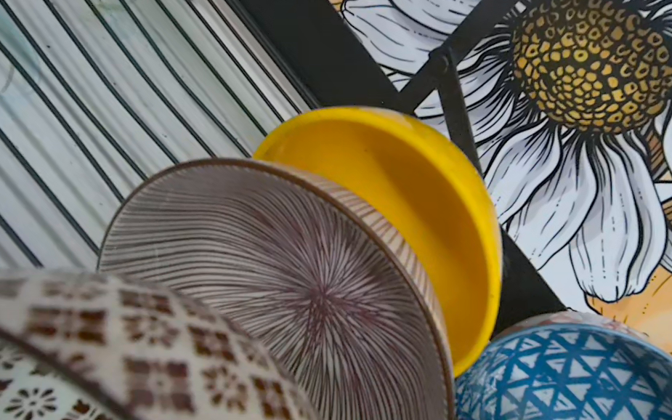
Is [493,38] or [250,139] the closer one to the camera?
[250,139]

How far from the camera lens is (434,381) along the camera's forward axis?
5.59 inches

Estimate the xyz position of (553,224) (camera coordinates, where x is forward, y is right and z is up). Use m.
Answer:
(0.369, 0.169, -0.012)

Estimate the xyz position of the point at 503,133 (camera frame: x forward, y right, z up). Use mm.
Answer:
(364, 126, 52)

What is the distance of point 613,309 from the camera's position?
37.0 cm

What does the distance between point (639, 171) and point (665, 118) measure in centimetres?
3.5

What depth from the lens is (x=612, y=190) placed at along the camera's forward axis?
33.9 centimetres

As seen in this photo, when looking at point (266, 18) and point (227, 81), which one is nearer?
point (227, 81)

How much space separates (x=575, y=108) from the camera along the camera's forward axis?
13.10 inches

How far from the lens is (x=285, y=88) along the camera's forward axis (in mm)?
318

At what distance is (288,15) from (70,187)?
0.566ft

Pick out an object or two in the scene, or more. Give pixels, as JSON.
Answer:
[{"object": "pink-striped bowl", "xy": [297, 315]}]

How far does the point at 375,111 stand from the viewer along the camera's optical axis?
0.578 feet

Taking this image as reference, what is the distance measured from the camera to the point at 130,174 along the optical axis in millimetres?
222

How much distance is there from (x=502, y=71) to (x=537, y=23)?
36mm

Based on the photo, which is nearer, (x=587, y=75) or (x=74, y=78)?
(x=74, y=78)

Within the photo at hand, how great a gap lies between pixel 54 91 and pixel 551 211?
32.6 centimetres

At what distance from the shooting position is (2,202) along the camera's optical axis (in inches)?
7.31
